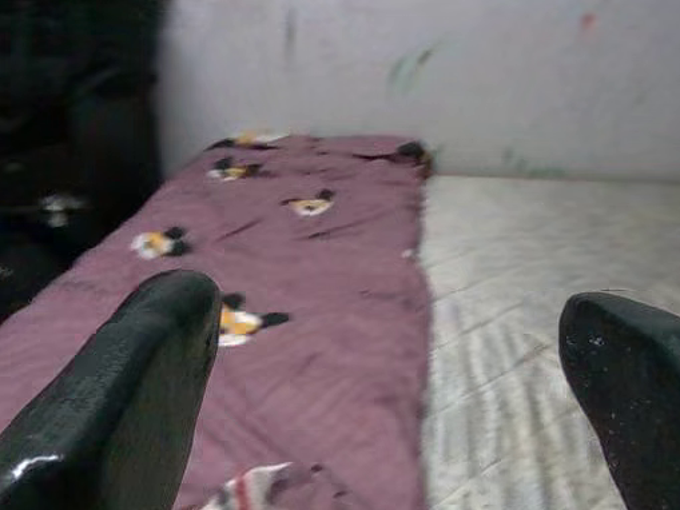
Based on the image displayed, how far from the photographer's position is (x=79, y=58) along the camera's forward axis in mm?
1093

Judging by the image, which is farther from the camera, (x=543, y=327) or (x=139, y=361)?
(x=543, y=327)

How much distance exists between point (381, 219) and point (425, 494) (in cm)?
65.3

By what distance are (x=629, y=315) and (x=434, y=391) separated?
0.602m

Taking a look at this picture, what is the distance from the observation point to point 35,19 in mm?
1059

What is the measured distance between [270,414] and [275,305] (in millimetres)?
239

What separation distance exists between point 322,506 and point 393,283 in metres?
0.464

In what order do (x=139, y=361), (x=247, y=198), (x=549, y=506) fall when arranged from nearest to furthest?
(x=139, y=361) < (x=549, y=506) < (x=247, y=198)

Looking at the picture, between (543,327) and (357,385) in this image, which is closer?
(357,385)

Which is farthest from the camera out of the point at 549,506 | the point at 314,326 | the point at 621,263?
the point at 621,263

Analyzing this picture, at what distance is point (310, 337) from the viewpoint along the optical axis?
0.737 meters

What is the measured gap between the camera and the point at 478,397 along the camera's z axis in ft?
2.123

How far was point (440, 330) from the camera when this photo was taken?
78.0 centimetres

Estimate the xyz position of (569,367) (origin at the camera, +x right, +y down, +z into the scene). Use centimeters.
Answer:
(4.2, 2.1, 9.8)

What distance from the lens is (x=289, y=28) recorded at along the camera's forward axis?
137.2 cm

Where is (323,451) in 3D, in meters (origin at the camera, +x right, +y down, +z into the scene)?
(-0.016, 0.197, 0.538)

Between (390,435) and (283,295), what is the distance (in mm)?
348

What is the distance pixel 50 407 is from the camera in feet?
0.201

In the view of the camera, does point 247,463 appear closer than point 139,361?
No

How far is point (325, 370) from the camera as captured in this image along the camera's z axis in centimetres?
66.6

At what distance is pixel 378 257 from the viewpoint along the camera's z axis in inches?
36.77

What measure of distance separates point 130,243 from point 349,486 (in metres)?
0.705

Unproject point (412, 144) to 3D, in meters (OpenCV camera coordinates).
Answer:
(0.179, -0.273, 1.344)
